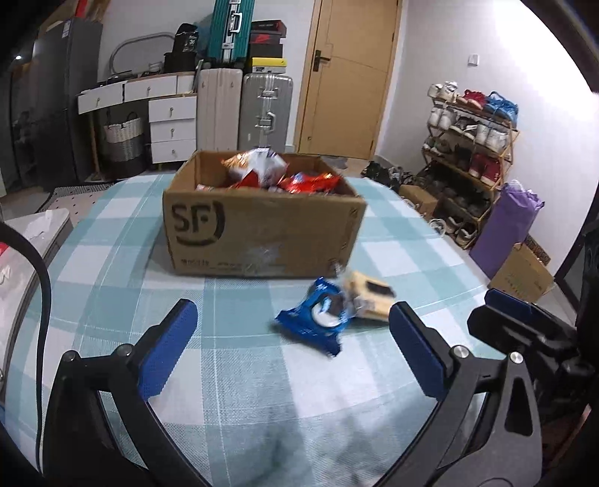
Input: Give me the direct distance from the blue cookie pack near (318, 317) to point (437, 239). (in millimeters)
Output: 331 millimetres
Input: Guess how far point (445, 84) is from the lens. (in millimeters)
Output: 1175 millimetres
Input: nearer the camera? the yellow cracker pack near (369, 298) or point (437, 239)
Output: the yellow cracker pack near (369, 298)
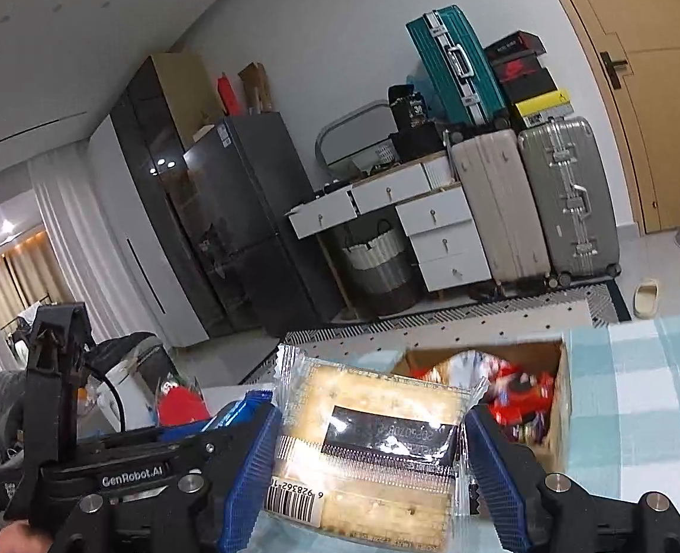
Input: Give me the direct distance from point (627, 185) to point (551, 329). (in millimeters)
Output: 1163 millimetres
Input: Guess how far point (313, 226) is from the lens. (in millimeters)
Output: 2025 millimetres
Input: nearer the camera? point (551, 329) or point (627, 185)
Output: point (551, 329)
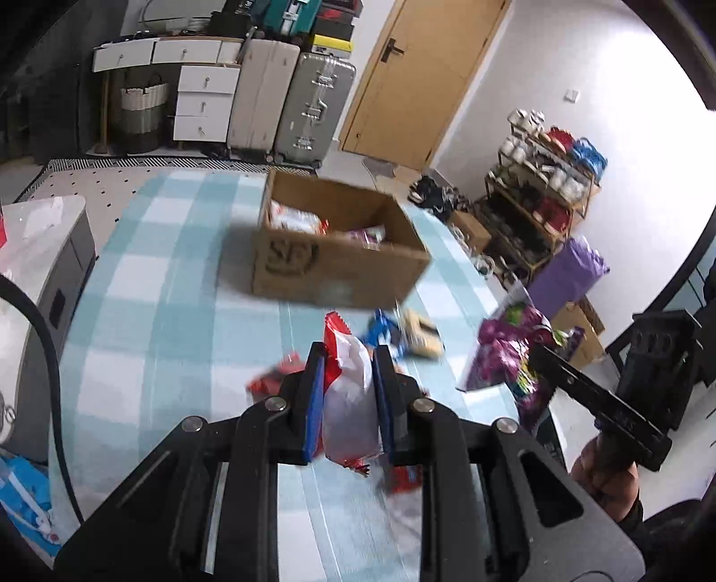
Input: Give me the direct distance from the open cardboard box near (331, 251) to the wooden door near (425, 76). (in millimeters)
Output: 2423 millimetres
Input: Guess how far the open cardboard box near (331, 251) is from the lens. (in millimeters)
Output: 303 millimetres
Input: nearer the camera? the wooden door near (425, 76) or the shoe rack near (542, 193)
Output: the shoe rack
